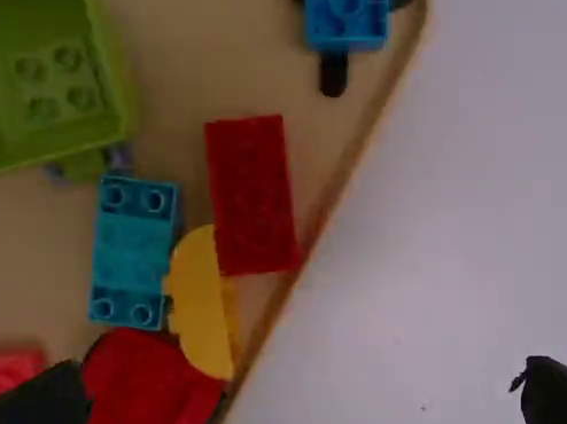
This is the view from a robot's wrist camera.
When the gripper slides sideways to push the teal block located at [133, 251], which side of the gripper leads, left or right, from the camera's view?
left
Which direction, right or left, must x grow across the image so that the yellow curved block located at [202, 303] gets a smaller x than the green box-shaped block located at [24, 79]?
left
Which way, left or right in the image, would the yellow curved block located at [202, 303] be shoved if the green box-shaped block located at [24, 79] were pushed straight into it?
right
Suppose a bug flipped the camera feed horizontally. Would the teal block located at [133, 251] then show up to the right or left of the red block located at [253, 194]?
right
